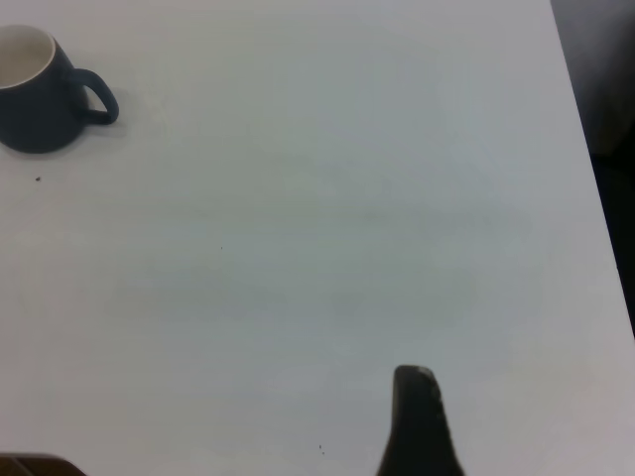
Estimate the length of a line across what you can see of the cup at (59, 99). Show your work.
Real span: about 9.5 cm
Edge pixels: (59, 45), (59, 148)
Apparent span = 148 - 45 = 103 px
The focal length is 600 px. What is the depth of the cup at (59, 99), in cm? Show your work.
Depth = focal length * real span / apparent span = 600 * 9.5 / 103 = 55.3 cm
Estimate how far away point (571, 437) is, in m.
0.45
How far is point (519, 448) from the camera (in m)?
0.44
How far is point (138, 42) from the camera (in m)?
0.63
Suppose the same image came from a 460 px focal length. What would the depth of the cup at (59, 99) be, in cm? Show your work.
Depth = focal length * real span / apparent span = 460 * 9.5 / 103 = 42.4 cm
